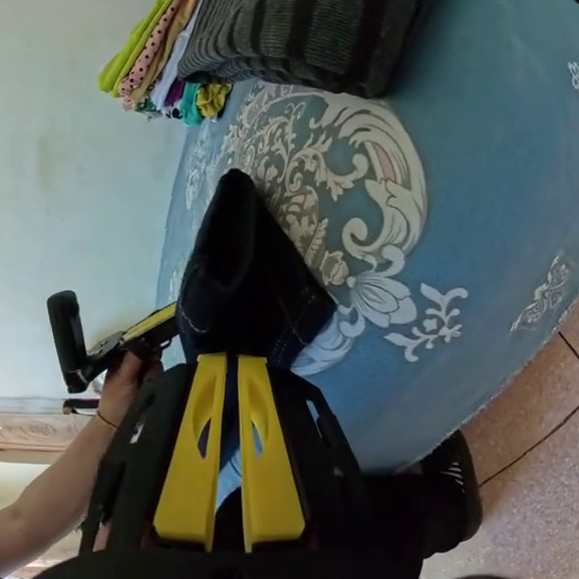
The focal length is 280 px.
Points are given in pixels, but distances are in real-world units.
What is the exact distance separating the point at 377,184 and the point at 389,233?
0.093 feet

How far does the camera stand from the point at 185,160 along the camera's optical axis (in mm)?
819

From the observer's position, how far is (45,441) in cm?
138.4

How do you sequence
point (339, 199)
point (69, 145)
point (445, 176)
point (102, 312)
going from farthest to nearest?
point (102, 312)
point (69, 145)
point (339, 199)
point (445, 176)

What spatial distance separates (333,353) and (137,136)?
0.99 m

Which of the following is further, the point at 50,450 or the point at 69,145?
the point at 50,450

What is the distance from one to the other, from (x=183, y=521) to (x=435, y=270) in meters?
0.16

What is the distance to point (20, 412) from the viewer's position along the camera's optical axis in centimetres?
115.2

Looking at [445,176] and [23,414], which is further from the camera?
[23,414]

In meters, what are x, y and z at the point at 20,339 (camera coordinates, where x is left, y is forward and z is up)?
(1.253, 0.924, -0.155)

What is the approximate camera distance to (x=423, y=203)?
14.2cm

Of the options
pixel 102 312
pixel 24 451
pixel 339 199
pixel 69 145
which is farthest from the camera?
pixel 24 451

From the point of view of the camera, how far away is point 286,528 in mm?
49

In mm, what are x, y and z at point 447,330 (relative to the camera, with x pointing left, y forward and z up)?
(-102, 170, -21)

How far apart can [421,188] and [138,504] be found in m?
0.17

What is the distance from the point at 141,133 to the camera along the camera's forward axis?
81.9 cm

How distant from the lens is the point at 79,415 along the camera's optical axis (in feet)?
4.51

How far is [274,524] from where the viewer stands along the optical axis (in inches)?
1.95

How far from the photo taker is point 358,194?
0.17 m

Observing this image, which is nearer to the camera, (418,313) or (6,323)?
(418,313)

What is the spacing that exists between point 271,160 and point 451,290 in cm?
20.4

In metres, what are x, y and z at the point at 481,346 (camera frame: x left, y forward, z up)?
(-0.151, 0.194, -0.034)

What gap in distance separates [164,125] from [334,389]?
1001 mm
